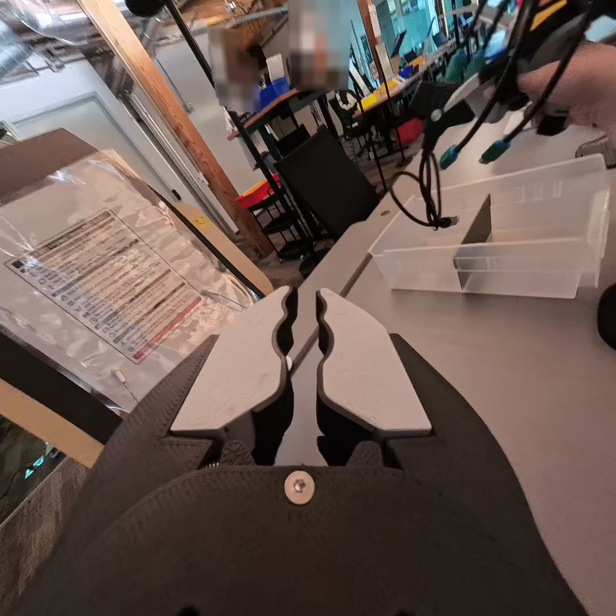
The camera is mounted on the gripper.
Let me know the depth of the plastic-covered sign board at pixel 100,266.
I'd say 13 in.
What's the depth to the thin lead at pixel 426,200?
Close to 18 in.
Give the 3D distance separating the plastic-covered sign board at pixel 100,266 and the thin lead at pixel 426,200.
They're about 20 in apart.
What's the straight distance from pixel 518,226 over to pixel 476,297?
7 in or so.
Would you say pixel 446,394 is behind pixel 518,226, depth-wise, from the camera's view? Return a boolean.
false
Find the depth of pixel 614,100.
10 in, roughly.
